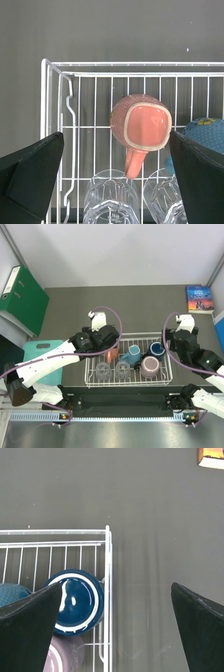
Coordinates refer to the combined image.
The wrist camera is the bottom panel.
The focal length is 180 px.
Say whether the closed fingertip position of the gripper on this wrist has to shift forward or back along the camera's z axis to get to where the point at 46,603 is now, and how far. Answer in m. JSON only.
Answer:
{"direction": "back", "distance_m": 0.030}

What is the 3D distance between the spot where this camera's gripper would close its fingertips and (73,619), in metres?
0.10

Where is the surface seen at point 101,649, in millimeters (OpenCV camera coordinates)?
(-18, 164, 332)

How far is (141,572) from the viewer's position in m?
0.36

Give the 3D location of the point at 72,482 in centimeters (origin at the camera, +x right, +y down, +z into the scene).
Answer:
(-8.7, -17.5, 41.6)

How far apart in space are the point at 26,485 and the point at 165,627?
0.42 meters

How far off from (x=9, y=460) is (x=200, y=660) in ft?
1.72

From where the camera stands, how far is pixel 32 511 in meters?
0.40

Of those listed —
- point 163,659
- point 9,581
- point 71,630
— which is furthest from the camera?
point 9,581

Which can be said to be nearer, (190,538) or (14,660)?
(14,660)

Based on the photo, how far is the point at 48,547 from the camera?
0.38 metres

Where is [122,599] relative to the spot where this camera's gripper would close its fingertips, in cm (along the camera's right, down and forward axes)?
(1.6, 5.6, 20.5)

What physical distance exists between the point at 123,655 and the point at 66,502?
0.33 meters

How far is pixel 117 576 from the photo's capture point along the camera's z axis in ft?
1.20

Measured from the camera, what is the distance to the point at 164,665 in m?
0.33

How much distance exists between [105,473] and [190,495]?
0.20m

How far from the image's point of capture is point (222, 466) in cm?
41.2

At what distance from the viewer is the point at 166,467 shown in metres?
0.42

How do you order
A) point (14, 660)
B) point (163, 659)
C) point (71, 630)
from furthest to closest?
point (163, 659), point (71, 630), point (14, 660)

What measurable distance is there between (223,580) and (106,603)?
26.6cm

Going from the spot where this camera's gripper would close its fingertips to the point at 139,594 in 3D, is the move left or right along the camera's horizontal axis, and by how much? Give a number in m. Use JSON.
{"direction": "right", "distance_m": 0.051}

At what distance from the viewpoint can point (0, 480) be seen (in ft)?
1.38

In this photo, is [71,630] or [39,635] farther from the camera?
[71,630]

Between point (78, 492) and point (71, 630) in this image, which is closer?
point (71, 630)

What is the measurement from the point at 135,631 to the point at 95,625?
5.49 inches

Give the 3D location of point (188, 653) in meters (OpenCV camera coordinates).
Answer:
(0.048, 0.058, 0.110)

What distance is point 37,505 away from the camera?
404 millimetres
